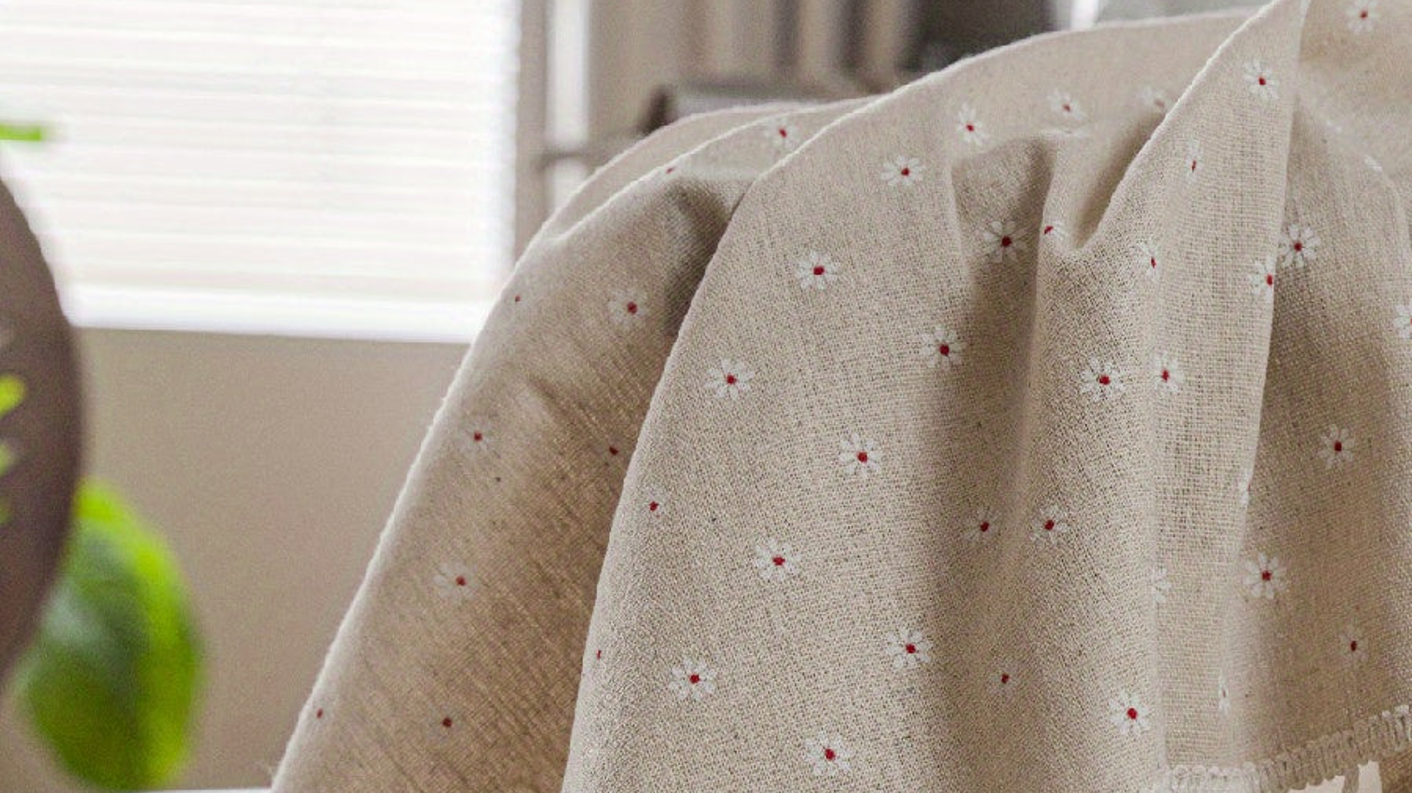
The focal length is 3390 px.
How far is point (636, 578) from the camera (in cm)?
97.7
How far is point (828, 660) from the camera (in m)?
0.987
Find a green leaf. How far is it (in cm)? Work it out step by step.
Pixel: (113, 654)
Edge pixels: (109, 489), (120, 790)
Size in the image = sqrt((120 - 109)^2 + (790 - 489)^2) = 301 px
Physical size ≈ 18.8 cm
Depth = focal length * physical size / size in the image = 3390 * 18.8 / 301 = 211.7 cm
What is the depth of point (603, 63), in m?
2.140
